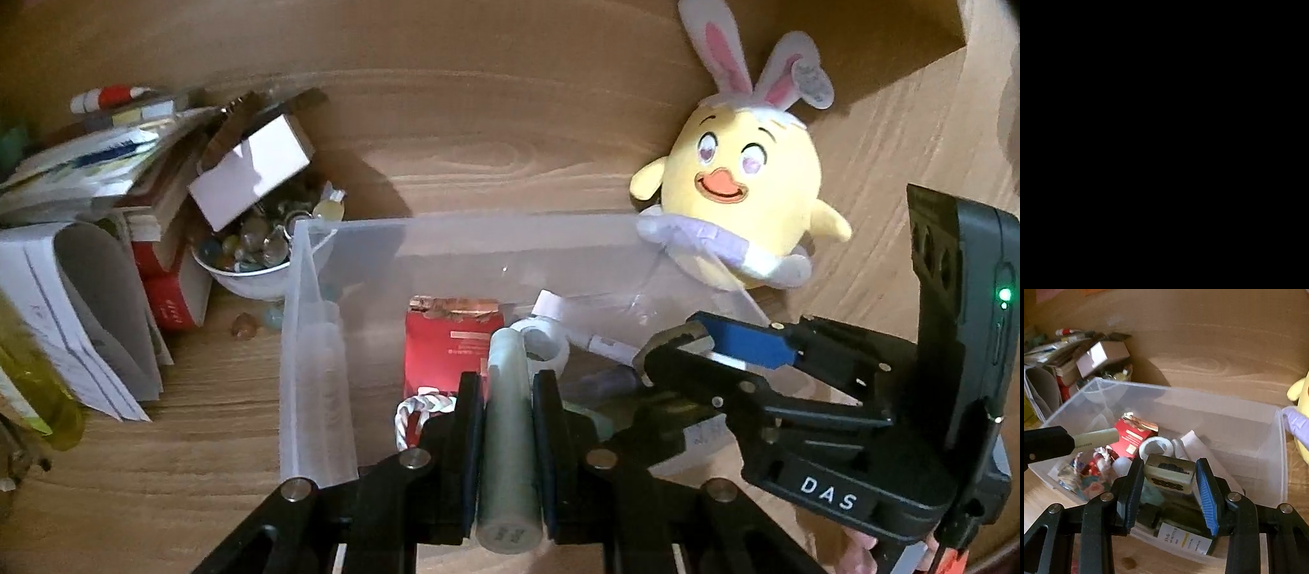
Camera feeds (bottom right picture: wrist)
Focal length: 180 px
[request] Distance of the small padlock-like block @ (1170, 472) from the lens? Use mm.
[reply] Roughly 114 millimeters.
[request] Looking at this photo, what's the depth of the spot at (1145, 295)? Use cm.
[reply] Roughly 22.3 centimeters.
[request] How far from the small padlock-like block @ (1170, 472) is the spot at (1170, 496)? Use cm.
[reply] Roughly 5.4 centimeters.
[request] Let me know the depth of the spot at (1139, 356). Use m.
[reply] Roughly 0.311 meters.
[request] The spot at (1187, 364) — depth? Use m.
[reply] Roughly 0.291 meters.
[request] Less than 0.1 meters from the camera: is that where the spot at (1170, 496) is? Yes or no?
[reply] No.
